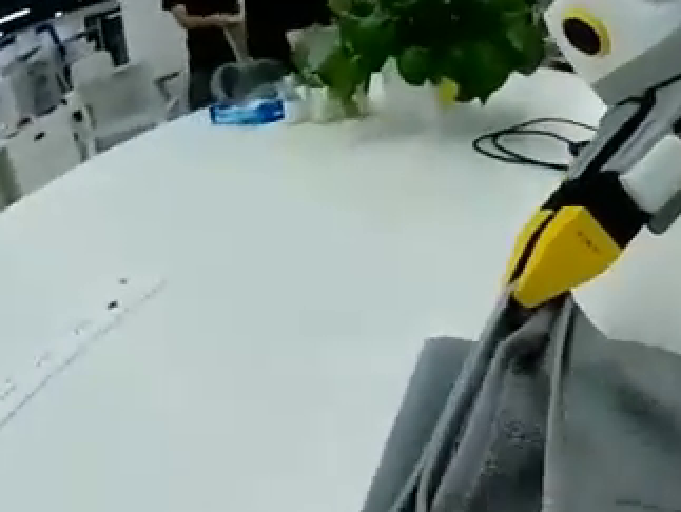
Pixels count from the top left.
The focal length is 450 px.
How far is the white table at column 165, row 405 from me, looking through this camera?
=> About 24.1 centimeters.
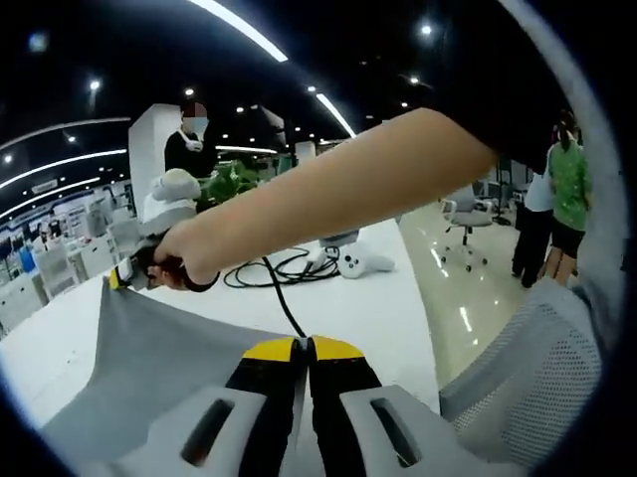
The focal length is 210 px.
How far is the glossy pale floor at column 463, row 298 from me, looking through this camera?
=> About 151.3 centimeters.
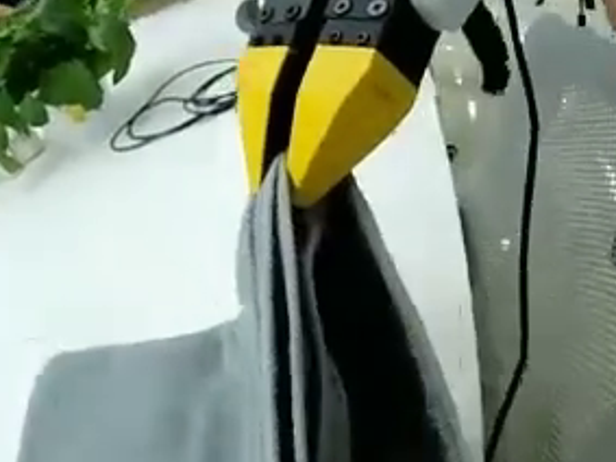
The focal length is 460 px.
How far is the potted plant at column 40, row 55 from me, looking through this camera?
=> About 57.7 centimeters.
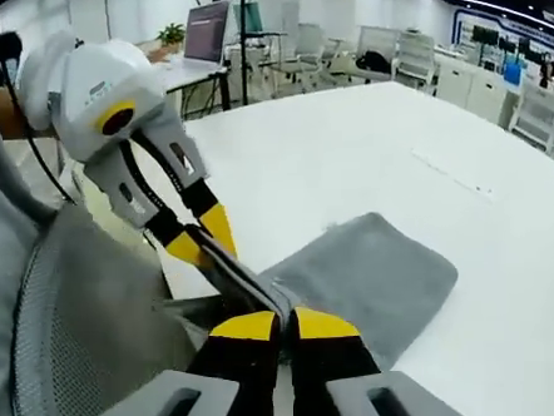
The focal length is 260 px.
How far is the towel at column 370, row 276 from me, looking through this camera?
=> About 32.9 centimeters.
